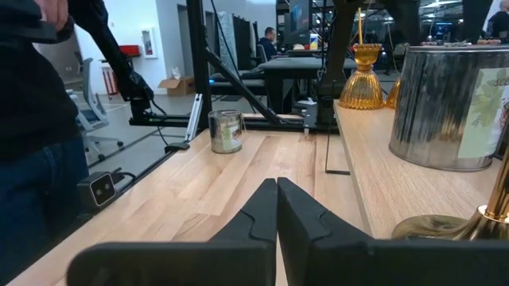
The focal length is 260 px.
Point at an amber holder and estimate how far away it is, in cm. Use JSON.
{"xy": [361, 94], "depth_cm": 39.6}
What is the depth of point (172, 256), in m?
0.034
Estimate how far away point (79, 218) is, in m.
0.398
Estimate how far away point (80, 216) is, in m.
0.402
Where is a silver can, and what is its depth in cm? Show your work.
Pixel: (451, 114)
Endpoints: (440, 169), (463, 46)
Apparent span = √((463 - 440)² + (169 - 46)²) = 125 px
Physical span ≈ 9.0 cm
Depth = focal length × physical span / apparent span = 260 × 9.0 / 125 = 18.7 cm
